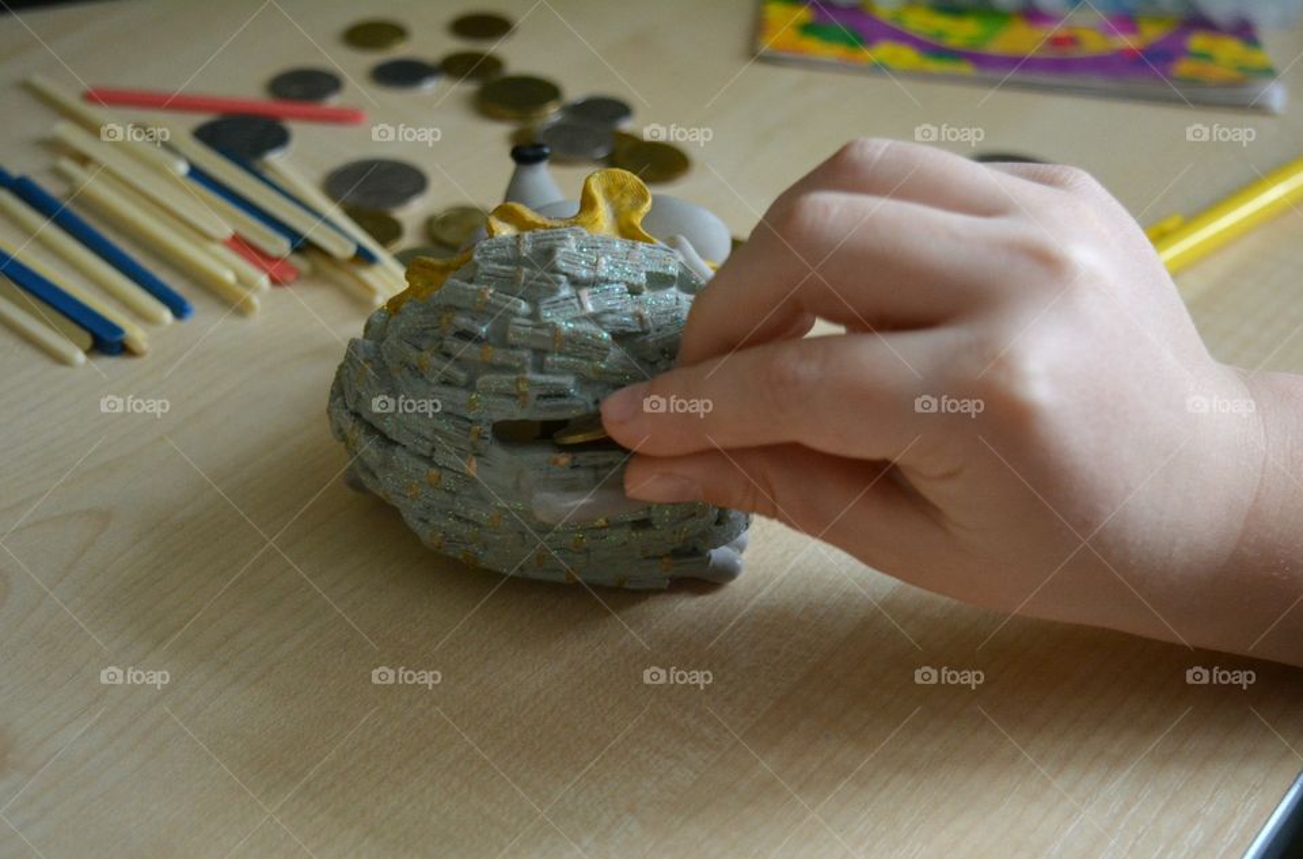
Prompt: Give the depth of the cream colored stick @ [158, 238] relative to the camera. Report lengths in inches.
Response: 19.4

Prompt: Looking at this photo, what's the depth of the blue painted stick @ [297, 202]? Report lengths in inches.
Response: 20.0

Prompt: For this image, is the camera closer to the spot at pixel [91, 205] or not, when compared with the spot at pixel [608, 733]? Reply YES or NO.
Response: NO

